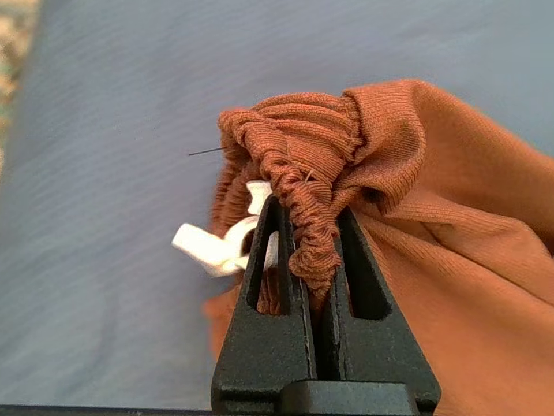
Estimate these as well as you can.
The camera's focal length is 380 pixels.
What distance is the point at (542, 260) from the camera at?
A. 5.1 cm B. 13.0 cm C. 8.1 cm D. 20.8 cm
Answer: D. 20.8 cm
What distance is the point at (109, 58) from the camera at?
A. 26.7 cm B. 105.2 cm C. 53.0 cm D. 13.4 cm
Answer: A. 26.7 cm
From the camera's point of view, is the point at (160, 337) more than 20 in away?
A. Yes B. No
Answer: B. No
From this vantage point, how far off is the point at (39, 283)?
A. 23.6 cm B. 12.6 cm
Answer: A. 23.6 cm
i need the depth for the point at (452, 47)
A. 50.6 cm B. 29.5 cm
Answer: B. 29.5 cm
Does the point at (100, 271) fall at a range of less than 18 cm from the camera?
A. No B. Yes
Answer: A. No
